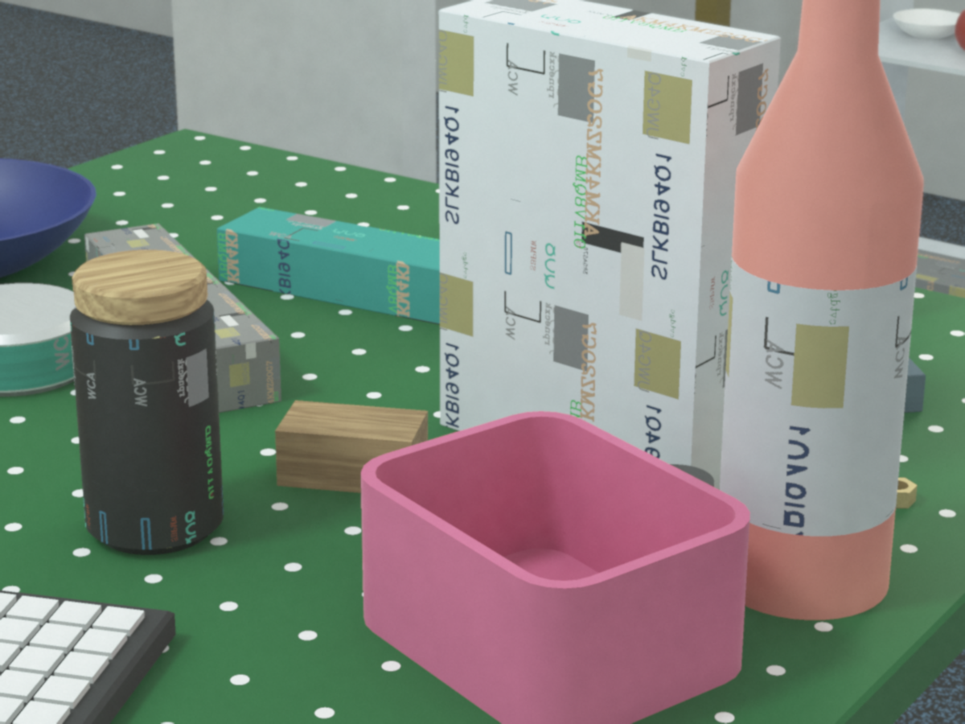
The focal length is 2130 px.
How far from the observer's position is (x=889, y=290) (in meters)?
0.860

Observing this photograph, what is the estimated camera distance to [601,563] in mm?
939

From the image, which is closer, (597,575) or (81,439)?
(597,575)

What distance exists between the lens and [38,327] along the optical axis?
112.3 cm

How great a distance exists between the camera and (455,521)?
3.054ft

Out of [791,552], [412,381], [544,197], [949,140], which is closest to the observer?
[791,552]

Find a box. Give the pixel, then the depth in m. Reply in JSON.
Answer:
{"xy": [593, 215], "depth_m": 0.990}

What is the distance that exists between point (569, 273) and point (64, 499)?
0.263 m

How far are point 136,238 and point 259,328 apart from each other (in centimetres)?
16.6

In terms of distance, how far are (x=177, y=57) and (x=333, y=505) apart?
1.985 m

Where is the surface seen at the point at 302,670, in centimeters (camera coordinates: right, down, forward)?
(-7.3, 12.6, 87.0)

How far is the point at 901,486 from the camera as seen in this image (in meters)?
1.018

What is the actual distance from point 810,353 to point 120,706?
30.9 cm

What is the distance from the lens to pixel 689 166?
94.7 centimetres

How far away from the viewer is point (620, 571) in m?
0.806

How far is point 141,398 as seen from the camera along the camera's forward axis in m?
0.926

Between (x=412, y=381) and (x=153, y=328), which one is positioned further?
(x=412, y=381)

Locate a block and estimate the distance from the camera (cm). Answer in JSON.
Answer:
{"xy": [340, 442], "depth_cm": 101.4}

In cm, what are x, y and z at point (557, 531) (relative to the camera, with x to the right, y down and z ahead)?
(3.4, 7.6, 95.8)
